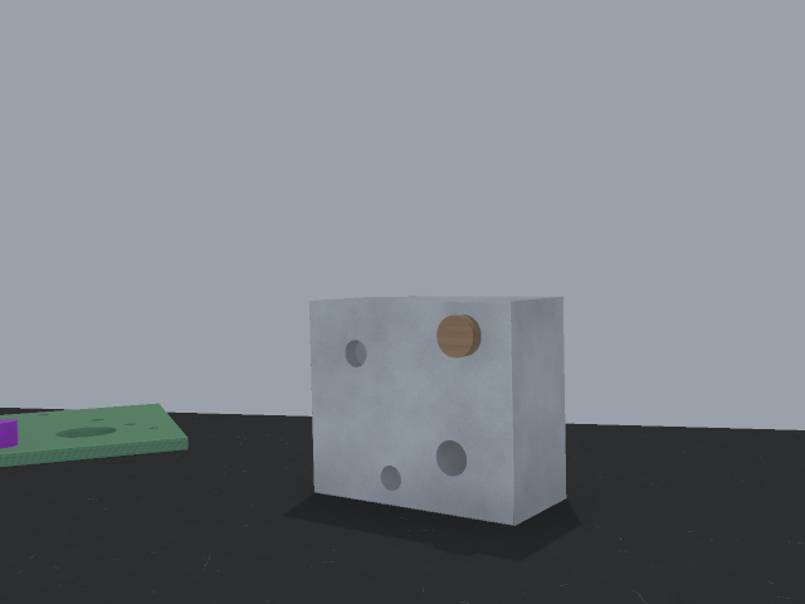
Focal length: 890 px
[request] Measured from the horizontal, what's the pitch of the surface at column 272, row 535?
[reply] approximately 0 degrees
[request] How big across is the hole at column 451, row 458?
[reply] approximately 2 cm
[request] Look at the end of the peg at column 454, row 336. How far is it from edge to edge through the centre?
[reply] approximately 2 cm
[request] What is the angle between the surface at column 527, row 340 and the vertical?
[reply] approximately 0 degrees
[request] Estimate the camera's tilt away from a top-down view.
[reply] approximately 88 degrees
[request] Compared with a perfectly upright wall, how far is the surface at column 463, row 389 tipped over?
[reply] approximately 0 degrees
